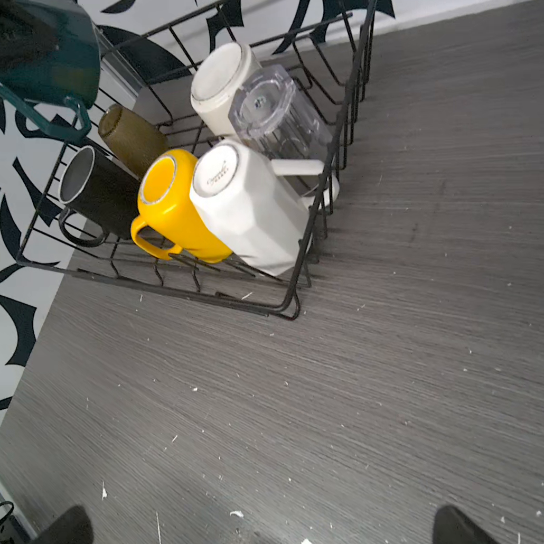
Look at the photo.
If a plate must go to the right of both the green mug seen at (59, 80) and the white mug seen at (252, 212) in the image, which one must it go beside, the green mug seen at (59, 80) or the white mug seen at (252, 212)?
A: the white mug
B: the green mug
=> A: the white mug
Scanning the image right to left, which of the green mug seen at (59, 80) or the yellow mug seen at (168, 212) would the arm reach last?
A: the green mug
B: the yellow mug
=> A: the green mug
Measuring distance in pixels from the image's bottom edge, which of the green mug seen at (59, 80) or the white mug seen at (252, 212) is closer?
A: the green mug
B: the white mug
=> B: the white mug
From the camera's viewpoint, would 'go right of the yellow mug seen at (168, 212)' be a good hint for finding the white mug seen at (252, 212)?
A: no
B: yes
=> B: yes
